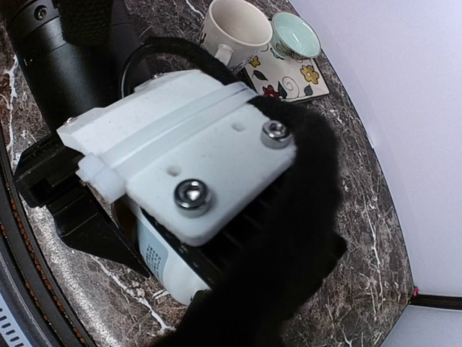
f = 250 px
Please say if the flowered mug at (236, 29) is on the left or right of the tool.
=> Right for the flowered mug at (236, 29).
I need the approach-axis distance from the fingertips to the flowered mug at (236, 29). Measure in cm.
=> The flowered mug at (236, 29) is 31.7 centimetres ahead.
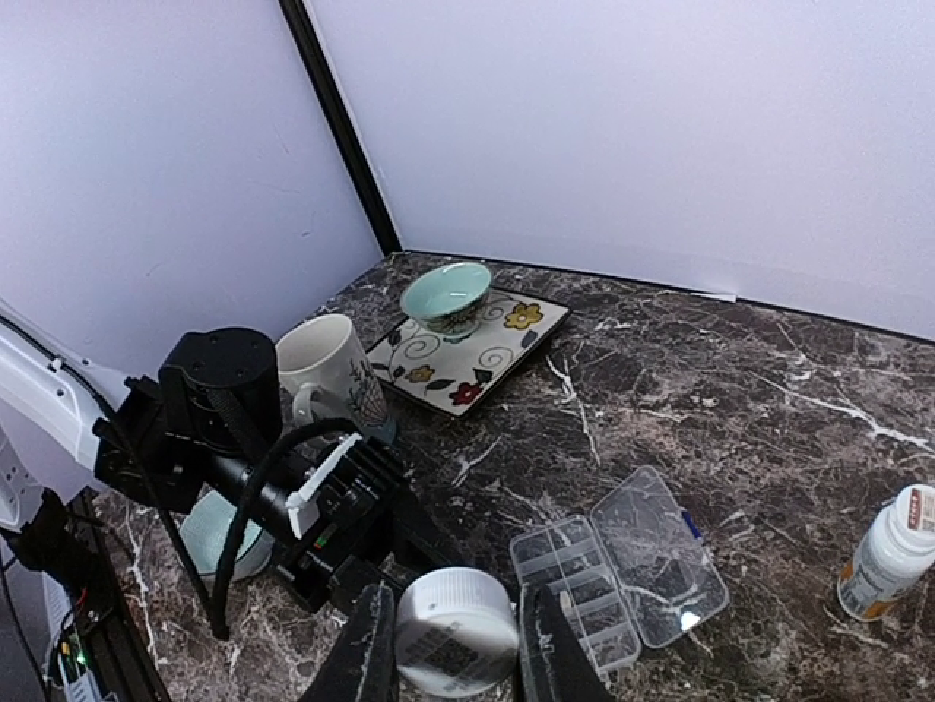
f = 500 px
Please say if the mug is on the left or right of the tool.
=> Left for the mug.
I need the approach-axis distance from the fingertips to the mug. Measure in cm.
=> The mug is 32.7 centimetres ahead.
